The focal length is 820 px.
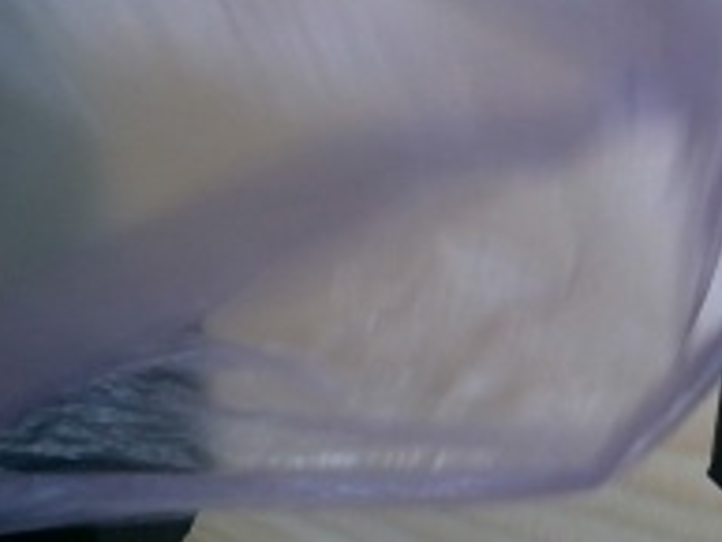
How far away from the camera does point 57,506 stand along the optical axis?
0.219ft

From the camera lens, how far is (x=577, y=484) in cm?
17.6

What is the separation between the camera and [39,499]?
6.7 centimetres

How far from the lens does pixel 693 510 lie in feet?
0.566

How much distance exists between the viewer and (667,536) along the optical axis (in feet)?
0.555
